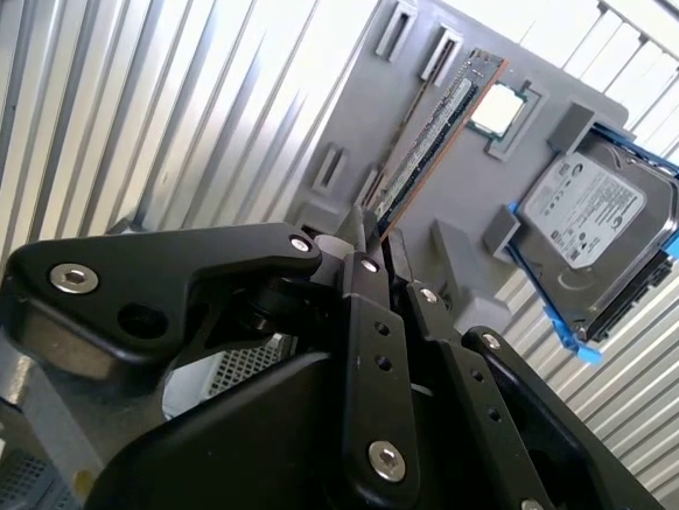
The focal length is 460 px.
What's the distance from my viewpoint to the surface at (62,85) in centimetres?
The photo places the surface at (62,85) at a depth of 36.2 centimeters.
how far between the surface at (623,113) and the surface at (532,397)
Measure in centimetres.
The Euclidean distance from the surface at (623,113) to the surface at (532,397) measures 33.0 centimeters.
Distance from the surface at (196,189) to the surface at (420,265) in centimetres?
The surface at (420,265) and the surface at (196,189) are 20.6 centimeters apart.
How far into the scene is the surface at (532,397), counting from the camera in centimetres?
From where the picture was taken, the surface at (532,397) is about 10.1 centimeters away.
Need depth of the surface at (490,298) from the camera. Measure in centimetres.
In camera coordinates, the surface at (490,298) has a depth of 27.9 centimeters.
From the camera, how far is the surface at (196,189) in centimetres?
Seen from the camera, the surface at (196,189) lies at a depth of 39.6 centimeters.
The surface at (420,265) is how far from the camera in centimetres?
The camera depth at the surface at (420,265) is 41.1 centimeters.
